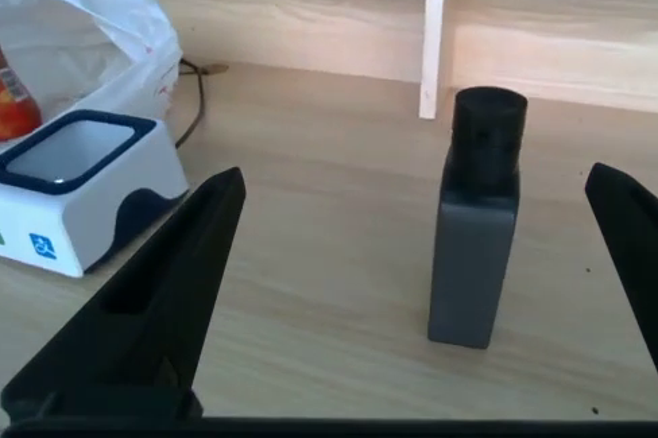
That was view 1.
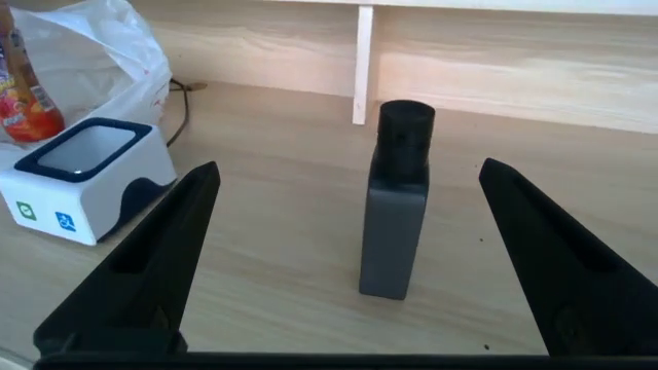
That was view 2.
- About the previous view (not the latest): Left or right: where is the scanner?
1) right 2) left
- 2)
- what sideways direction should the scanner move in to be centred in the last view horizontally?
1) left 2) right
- 2)
